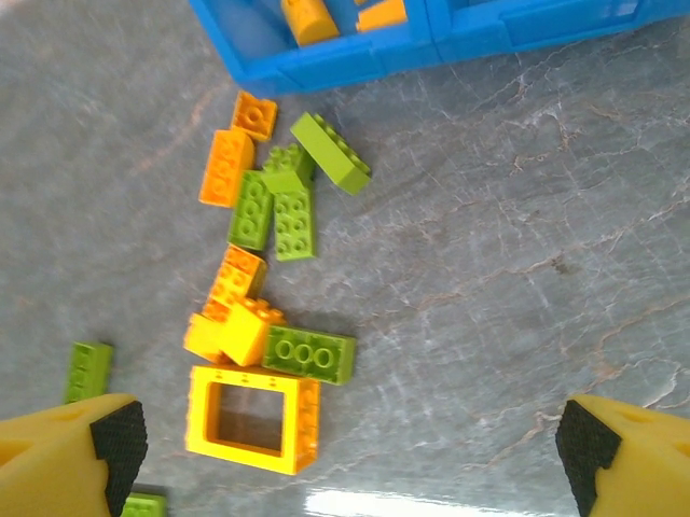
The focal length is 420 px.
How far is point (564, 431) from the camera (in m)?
0.092
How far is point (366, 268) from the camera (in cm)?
31.4
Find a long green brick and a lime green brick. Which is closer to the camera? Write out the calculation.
Long green brick: pixel (293, 207), depth ≈ 33.2 cm
Lime green brick: pixel (90, 368), depth ≈ 39.5 cm
Comparison: 33.2 < 39.5
Closer to the camera: long green brick
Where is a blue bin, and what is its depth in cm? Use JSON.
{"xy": [444, 31], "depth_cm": 25.1}
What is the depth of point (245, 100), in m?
0.353
